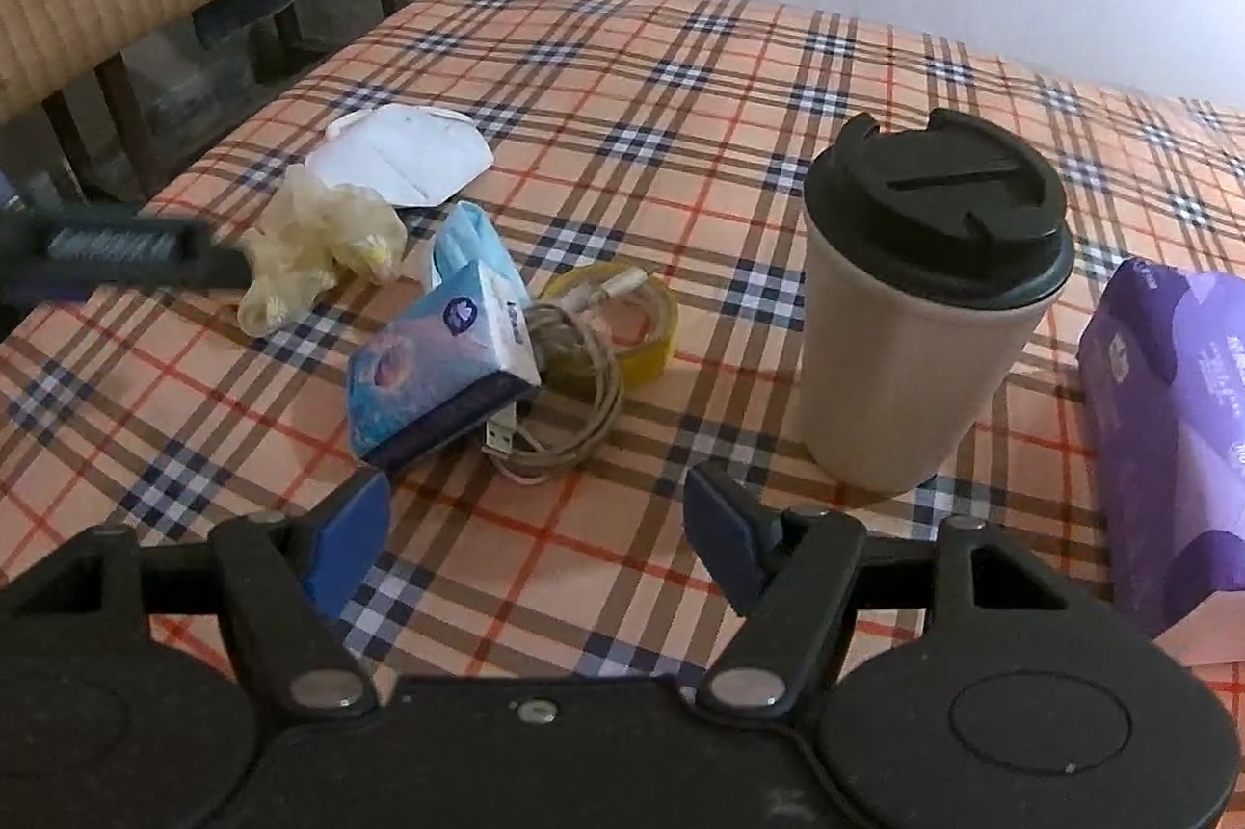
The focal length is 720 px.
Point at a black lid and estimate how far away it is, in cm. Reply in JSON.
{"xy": [953, 209], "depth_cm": 16.5}
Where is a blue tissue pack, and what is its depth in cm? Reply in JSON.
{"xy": [444, 365], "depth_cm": 24.3}
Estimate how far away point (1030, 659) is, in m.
0.051
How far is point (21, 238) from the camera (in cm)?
15.4
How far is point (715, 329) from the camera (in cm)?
30.9
